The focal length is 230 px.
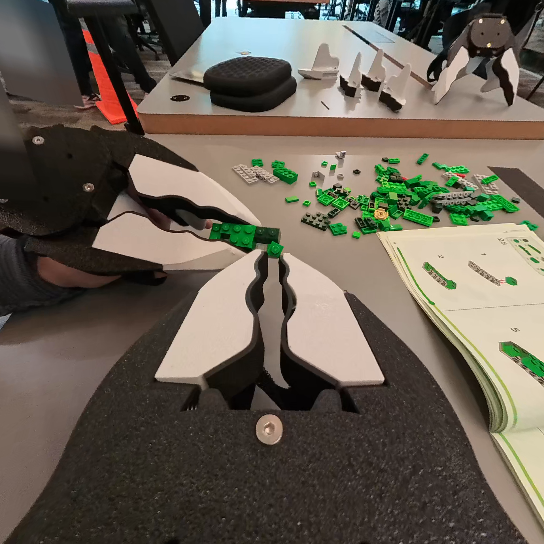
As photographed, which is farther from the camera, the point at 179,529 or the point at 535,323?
the point at 535,323

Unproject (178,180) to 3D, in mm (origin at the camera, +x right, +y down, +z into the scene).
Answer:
(-60, -59, 148)

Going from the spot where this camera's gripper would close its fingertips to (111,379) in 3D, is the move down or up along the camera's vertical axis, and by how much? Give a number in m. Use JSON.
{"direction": "down", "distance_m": 0.039}

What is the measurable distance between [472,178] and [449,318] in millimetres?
279

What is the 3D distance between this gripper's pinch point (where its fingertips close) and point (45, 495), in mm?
121

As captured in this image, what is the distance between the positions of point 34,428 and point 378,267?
0.30 metres

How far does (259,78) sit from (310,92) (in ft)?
0.47

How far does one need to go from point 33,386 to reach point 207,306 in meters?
0.18

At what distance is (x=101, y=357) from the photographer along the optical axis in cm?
17.5

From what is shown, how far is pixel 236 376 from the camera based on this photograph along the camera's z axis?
6.8cm

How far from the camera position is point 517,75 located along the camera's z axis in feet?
1.39

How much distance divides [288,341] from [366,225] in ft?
0.77

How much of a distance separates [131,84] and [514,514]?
3.83 meters

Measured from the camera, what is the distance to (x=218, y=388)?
6.5 cm

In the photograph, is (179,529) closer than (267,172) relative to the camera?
Yes

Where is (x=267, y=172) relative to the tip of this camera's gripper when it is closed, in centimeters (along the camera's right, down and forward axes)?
(-0.6, -13.3, 18.4)

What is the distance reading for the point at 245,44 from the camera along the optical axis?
0.73 metres

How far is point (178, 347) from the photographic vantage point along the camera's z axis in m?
0.07

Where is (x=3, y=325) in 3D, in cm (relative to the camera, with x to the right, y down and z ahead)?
(-22.6, 4.5, 19.2)

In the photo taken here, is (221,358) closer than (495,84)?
Yes

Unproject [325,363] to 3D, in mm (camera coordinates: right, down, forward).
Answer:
(16, 27, 67)

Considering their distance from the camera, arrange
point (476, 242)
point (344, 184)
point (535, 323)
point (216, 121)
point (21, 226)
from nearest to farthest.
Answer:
point (21, 226) → point (535, 323) → point (476, 242) → point (344, 184) → point (216, 121)

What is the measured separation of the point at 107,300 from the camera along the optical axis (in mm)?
204

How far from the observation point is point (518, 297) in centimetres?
20.7

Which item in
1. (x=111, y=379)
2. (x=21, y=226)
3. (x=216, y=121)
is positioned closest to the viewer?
(x=111, y=379)

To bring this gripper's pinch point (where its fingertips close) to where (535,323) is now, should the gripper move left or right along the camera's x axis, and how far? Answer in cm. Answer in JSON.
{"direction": "right", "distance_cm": 20.8}

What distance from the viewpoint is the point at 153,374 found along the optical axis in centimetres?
6.4
